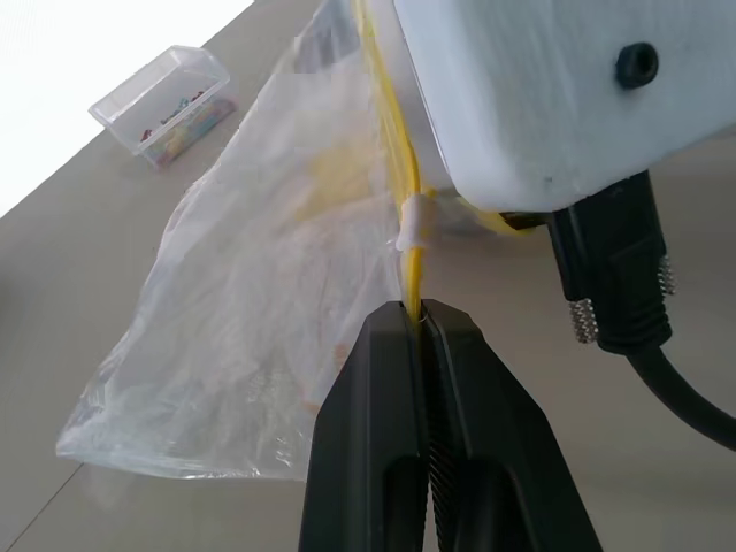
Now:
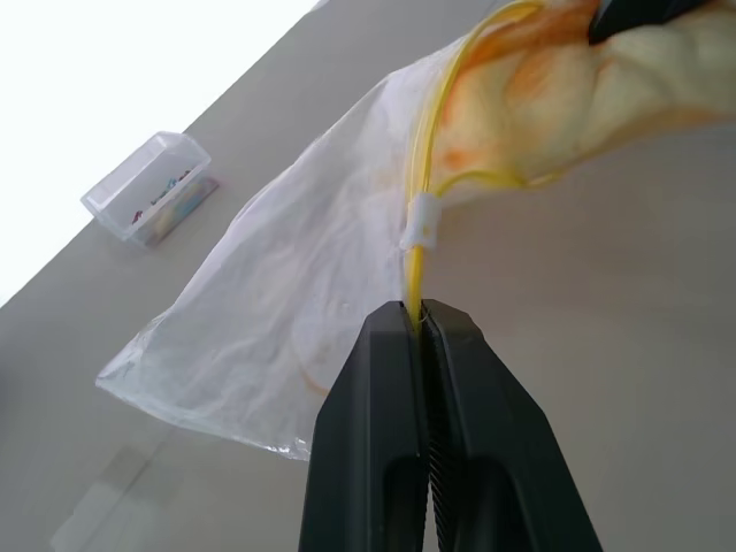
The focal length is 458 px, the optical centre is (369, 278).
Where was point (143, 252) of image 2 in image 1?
[154, 171]
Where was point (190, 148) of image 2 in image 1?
[207, 66]
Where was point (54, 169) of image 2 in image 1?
[56, 80]
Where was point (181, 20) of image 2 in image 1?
out of view
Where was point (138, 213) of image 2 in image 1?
[147, 131]
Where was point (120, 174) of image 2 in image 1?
[130, 87]
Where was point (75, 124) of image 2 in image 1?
[80, 33]
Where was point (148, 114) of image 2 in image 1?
[158, 30]
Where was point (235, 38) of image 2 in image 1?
out of view
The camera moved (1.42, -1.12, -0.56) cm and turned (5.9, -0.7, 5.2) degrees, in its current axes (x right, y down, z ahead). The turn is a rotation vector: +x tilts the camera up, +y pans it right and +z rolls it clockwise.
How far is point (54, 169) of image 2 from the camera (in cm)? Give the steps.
Same point in image 1: (56, 80)
Lens distortion: small
Corrected for the turn = (56, 80) rotated by (-5.9, 0.7, -5.2) degrees = (61, 162)
Parallax in x = 61 - 54 = 7 px, too small to triangulate
Estimated depth ≈ 66.8 cm
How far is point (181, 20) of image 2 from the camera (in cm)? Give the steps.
Same point in image 1: out of view, so can't triangulate
Estimated depth ≈ 73.0 cm
